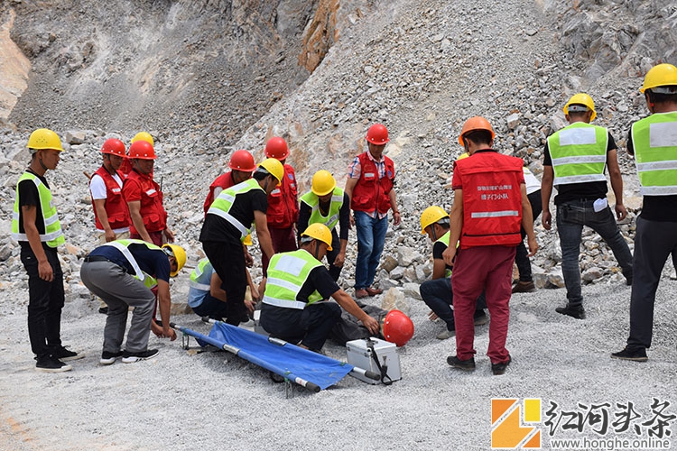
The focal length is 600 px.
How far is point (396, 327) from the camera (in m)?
4.871
